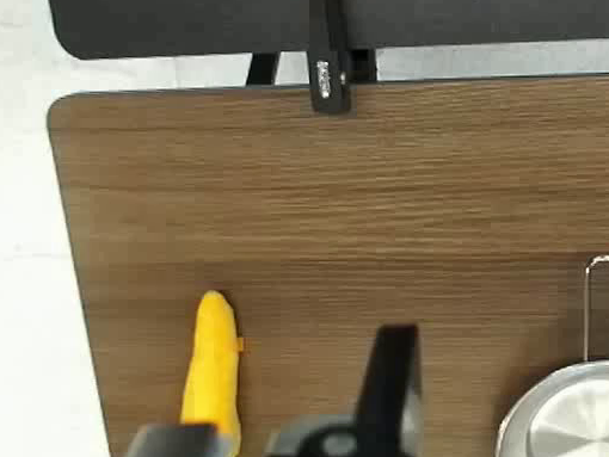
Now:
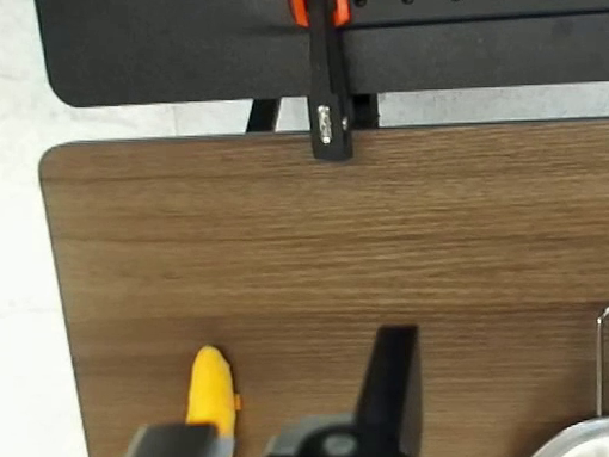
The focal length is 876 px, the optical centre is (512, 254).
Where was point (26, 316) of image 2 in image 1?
[33, 262]
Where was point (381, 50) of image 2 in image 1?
[379, 7]
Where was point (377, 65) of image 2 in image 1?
[376, 21]
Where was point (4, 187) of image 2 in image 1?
[8, 135]
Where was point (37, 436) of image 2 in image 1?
[45, 378]
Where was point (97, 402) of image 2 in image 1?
[107, 344]
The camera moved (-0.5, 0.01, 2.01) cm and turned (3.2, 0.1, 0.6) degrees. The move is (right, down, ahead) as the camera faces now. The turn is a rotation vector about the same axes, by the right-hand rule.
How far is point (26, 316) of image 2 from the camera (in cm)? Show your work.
Same point in image 1: (33, 262)
Lens distortion: small
With the camera's turn undone = (33, 262) rotated by (-3.2, -0.1, -0.6) degrees = (30, 316)
Parallax in x = 30 - 26 = 4 px, too small to triangulate
Depth by eye ~ 125.6 cm
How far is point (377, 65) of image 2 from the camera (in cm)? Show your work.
Same point in image 1: (376, 21)
Lens distortion: small
With the camera's turn undone = (376, 21) rotated by (-3.2, -0.1, -0.6) degrees = (374, 74)
Parallax in y = 74 - 65 = 9 px, too small to triangulate
Depth by eye ~ 46.8 cm
